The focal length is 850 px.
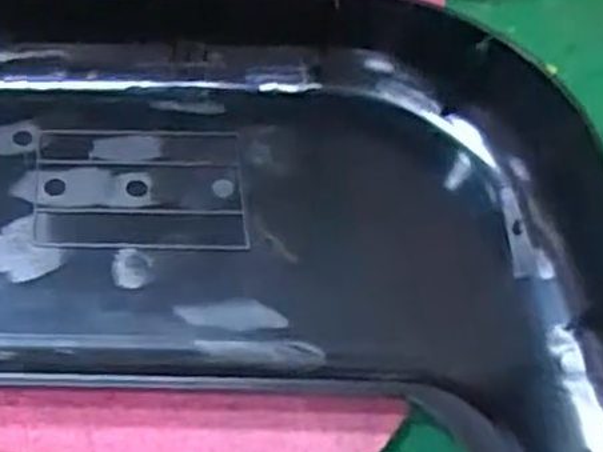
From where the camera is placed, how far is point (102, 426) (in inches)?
10.30

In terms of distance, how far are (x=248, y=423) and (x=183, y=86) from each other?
13.0cm

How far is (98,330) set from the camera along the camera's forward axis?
27.4 cm

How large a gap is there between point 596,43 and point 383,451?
0.22 meters

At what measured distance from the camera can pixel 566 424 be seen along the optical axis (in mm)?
297

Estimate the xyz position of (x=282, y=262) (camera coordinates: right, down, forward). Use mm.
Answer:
(-8, 12, 305)

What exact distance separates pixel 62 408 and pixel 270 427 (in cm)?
6.4

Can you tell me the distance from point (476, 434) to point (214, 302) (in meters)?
0.08

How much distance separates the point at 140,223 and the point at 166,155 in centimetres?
3.2

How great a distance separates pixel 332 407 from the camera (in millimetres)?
280

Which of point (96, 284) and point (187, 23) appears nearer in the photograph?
point (96, 284)

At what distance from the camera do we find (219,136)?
32.4 cm

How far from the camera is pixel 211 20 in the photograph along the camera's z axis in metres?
0.32

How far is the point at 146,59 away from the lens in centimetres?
32.2

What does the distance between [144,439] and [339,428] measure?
0.194ft

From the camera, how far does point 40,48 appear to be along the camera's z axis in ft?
1.01

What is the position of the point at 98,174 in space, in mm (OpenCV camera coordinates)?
(-73, -18, 304)

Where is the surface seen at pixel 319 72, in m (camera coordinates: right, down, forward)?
(0.006, -0.059, 0.334)

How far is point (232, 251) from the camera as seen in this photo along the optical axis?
0.980ft
